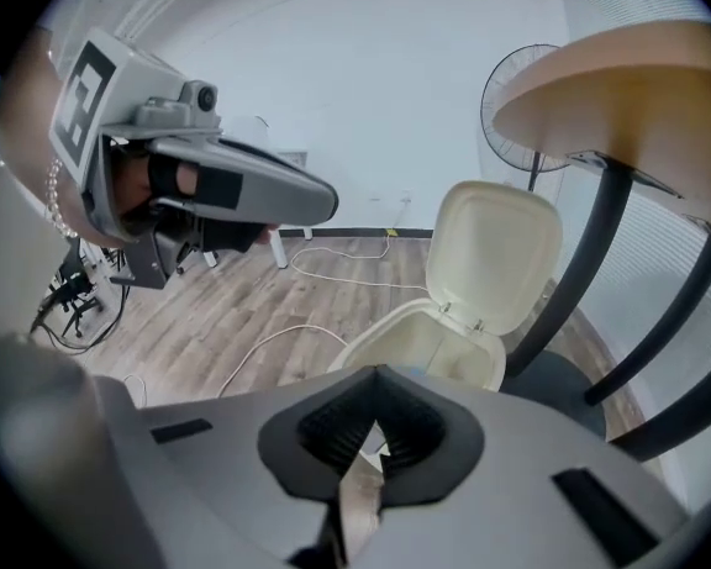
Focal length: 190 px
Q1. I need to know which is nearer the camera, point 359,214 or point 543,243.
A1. point 543,243

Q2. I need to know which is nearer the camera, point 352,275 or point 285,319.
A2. point 285,319

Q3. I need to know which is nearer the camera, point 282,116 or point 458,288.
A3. point 458,288

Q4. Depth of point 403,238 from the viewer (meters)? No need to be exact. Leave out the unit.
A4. 1.6

